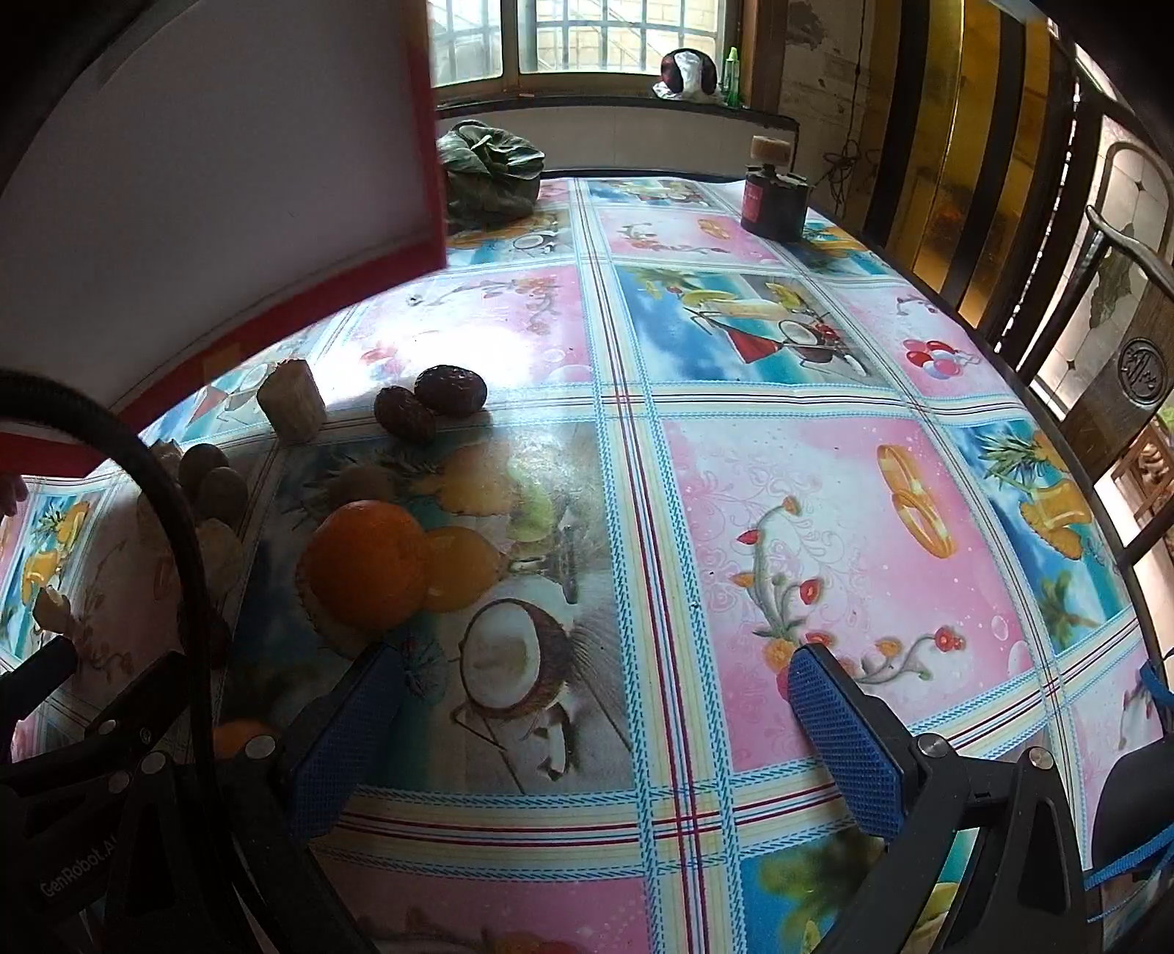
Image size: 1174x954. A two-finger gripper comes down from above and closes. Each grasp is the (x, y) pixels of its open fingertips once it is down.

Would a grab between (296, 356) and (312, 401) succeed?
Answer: No

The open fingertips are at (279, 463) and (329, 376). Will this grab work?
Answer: Yes

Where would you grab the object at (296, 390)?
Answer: [[256, 448], [346, 386]]

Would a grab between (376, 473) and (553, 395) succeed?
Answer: No

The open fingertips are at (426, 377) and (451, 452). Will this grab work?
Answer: Yes

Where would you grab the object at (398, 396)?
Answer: [[412, 383], [454, 451]]

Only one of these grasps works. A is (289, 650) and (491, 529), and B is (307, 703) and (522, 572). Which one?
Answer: A

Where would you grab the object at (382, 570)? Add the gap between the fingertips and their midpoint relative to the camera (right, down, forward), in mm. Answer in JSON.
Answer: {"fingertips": [[290, 666], [477, 500]], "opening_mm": 76, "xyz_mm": [-59, 17, 118]}

